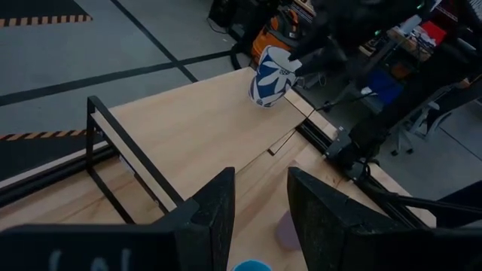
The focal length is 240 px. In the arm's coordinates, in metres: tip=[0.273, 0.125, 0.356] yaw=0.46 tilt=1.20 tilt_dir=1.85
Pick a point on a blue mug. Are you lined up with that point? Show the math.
Blue mug: pixel (275, 78)
Spot straight below the gripper: below the image
Gap right in the image ≈ 0.118 m
Gap up in the image ≈ 0.374 m
Image right, in the arm's axes = (cos(yaw), sin(yaw)) = (cos(0.46), sin(0.46)) = (0.896, 0.444)
Image up, in the arm's axes = (-sin(yaw), cos(yaw)) = (-0.444, 0.896)
Move = gap right × image right + gap up × image up = 0.118 × (0.896, 0.444) + 0.374 × (-0.444, 0.896) = (-0.060, 0.387) m
Target = tip + move = (0.273, 0.125) + (-0.060, 0.387) = (0.213, 0.512) m
Length of the move = √((-0.060)² + 0.387²) = 0.392 m
Lined up (within 0.02 m)? 0.392 ≥ 0.02, so no
